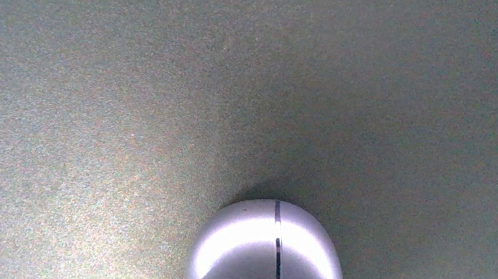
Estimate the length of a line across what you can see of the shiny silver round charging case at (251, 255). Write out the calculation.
True size ≈ 4.3 cm
Edge pixels: (189, 255), (336, 255)
Size in the image = 336 − 189 = 147 px
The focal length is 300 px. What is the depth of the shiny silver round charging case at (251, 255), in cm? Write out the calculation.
Distance = focal length × true size ÷ size in the image = 300 × 4.3 ÷ 147 = 8.8 cm
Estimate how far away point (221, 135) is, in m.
0.101
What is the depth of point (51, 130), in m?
0.101
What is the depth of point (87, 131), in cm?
10.1
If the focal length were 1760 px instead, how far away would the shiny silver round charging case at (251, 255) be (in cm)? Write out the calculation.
Distance = focal length × true size ÷ size in the image = 1760 × 4.3 ÷ 147 = 51.5 cm
